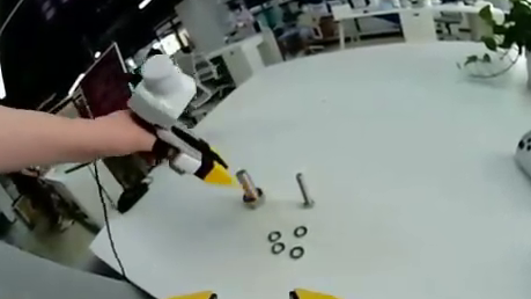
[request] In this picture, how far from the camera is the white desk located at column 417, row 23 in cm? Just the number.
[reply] 170.0
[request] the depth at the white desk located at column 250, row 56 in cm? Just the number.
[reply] 318.9
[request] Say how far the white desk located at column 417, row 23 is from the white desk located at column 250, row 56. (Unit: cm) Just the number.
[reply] 231.3
